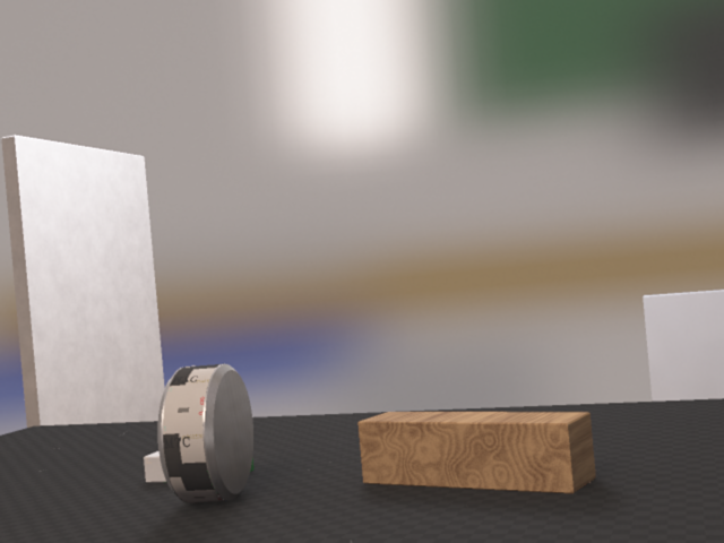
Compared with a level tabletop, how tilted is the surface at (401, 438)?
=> 90°
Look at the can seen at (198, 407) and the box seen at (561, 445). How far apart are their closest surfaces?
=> 2.9 in
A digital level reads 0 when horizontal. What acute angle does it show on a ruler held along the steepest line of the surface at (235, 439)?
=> 90°
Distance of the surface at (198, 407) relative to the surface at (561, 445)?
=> 8.3 in
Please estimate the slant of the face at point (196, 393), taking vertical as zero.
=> 44°
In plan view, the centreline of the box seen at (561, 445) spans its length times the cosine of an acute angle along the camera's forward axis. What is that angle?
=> 58°
